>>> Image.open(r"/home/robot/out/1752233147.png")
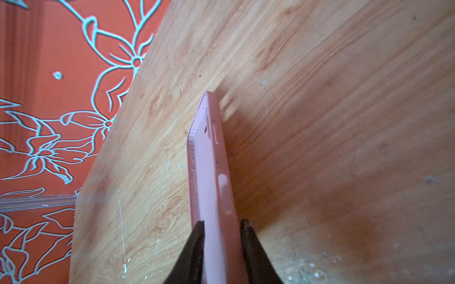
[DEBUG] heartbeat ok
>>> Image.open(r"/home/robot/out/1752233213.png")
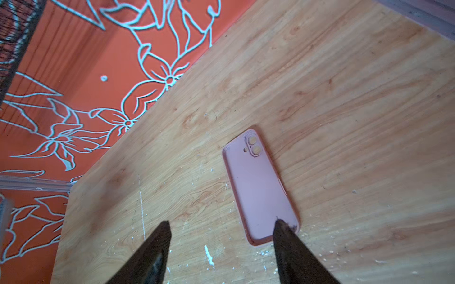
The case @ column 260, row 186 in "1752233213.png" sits 23.1 cm from the camera.
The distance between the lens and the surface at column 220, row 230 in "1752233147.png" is 7.9 cm.
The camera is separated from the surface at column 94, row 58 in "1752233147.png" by 37.1 cm.
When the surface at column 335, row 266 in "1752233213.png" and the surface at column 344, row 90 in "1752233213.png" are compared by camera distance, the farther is the surface at column 344, row 90 in "1752233213.png".
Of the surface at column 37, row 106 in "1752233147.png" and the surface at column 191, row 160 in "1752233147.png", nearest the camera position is the surface at column 191, row 160 in "1752233147.png".
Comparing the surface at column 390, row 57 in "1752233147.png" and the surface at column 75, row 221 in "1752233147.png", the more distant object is the surface at column 75, row 221 in "1752233147.png".
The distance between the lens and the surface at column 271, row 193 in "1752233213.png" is 22.0 cm.
